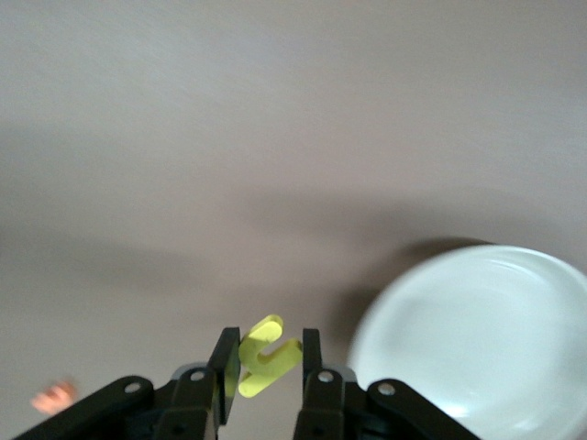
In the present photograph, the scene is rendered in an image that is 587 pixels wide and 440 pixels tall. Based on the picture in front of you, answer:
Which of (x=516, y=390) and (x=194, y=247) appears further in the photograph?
(x=516, y=390)

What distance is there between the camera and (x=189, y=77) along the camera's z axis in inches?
9.65

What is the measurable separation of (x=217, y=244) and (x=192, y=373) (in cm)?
15.9

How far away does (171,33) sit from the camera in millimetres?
239

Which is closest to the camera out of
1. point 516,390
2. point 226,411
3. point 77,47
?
point 226,411

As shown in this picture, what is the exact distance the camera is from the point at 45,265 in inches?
10.82

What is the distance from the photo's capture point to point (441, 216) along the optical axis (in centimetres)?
26.7

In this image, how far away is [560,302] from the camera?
0.272 meters

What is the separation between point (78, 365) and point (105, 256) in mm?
102

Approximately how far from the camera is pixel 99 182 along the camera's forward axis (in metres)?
0.261

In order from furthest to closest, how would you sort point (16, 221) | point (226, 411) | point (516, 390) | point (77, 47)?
point (516, 390), point (16, 221), point (77, 47), point (226, 411)

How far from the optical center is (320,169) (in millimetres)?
259

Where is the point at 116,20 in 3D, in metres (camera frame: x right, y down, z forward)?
(-0.121, -0.136, 0.237)

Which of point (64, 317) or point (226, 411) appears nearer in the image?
point (226, 411)

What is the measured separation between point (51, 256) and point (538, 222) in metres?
0.376

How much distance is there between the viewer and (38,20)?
0.776 ft

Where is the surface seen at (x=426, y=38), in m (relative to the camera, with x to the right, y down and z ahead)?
(0.089, -0.125, 0.240)

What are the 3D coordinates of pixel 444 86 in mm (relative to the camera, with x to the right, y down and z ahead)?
(104, -94, 247)

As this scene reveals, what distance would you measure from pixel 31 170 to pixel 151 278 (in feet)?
0.385

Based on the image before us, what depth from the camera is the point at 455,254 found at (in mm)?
250

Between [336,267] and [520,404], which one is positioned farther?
[520,404]

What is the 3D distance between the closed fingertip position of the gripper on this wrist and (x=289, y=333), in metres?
0.129

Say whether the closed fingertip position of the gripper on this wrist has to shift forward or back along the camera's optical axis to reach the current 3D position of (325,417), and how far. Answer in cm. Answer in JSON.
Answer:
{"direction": "back", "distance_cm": 7.2}

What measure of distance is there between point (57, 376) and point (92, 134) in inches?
8.12

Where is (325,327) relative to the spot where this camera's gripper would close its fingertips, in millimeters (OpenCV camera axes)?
(35, 26, 123)

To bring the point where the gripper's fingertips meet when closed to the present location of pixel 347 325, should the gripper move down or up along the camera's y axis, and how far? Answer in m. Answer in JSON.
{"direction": "down", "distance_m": 0.025}
